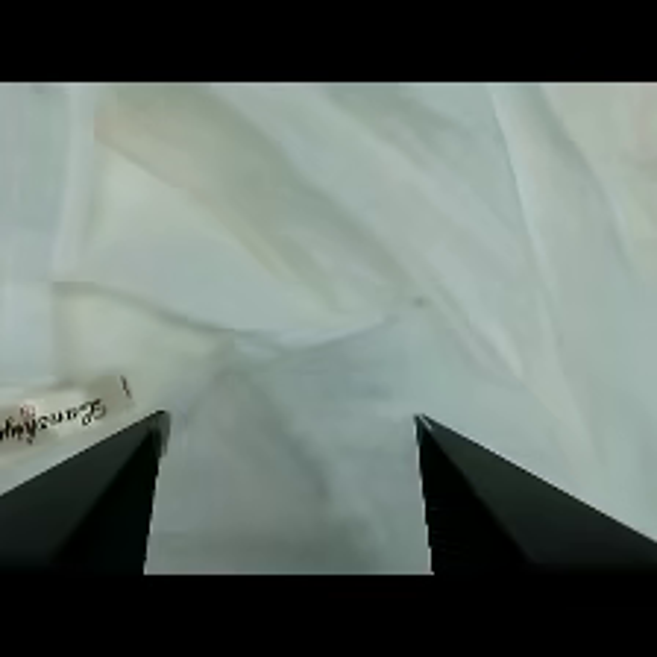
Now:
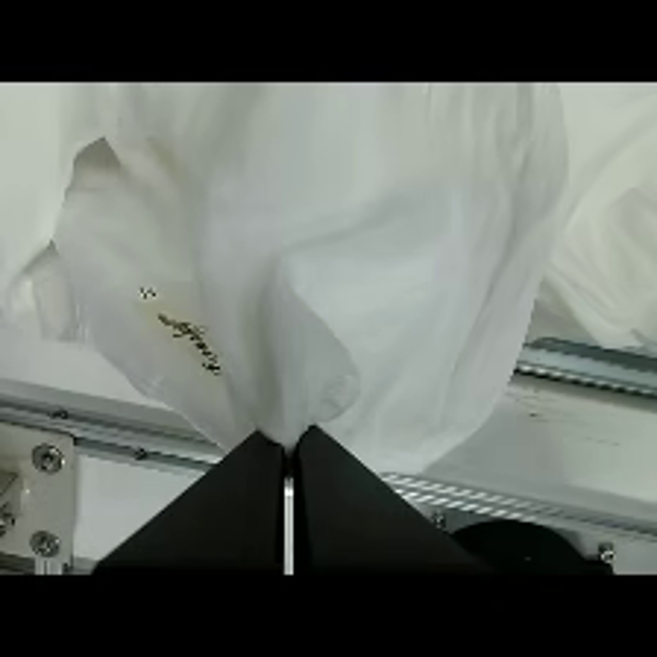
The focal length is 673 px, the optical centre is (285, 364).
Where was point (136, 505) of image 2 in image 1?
out of view
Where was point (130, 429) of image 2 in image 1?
out of view
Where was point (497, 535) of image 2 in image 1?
out of view
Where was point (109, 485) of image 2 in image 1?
out of view
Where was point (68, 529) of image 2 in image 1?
out of view
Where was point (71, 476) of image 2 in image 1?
out of view
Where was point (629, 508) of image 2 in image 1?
out of view
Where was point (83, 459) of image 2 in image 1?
out of view
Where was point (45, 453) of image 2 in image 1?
out of view
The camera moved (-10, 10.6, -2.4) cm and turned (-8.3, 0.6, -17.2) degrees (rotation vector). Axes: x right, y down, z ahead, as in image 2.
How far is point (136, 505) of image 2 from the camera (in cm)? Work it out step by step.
In image 1: out of view, so can't triangulate
Estimated depth ≈ 44.3 cm
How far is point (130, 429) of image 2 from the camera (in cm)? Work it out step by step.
In image 1: out of view, so can't triangulate
Estimated depth ≈ 42.1 cm
